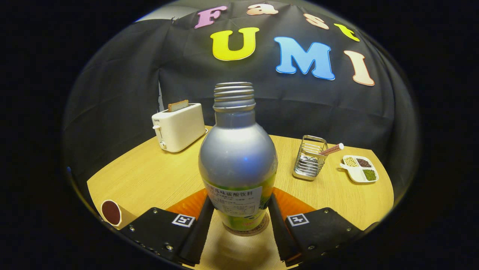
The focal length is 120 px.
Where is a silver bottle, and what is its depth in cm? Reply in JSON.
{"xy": [238, 158], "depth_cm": 7.2}
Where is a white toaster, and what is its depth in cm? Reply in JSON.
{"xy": [178, 125], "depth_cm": 39.4}
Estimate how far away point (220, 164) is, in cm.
7.3
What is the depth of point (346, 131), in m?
0.480
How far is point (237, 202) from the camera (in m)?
0.084
